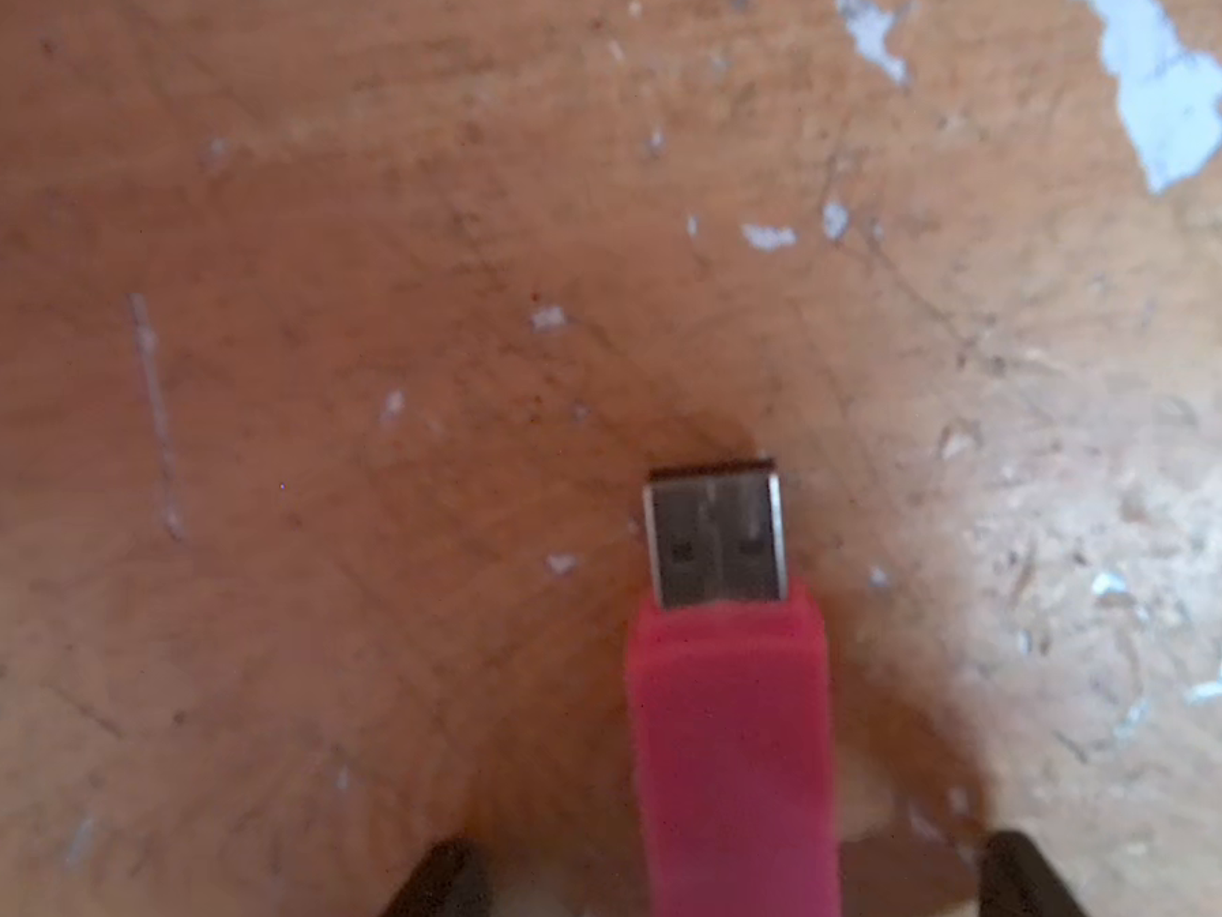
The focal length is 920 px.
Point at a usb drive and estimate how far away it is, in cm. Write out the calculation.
Pixel: (729, 701)
Opposite edges: (633, 751), (830, 732)
Apparent span = √((830 - 633)² + (751 - 732)²) = 198 px
Physical span ≈ 1.8 cm
Distance = focal length × physical span / apparent span = 920 × 1.8 / 198 = 8.4 cm
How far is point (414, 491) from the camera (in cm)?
8.5
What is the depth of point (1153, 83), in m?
0.078
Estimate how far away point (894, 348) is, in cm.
8.3
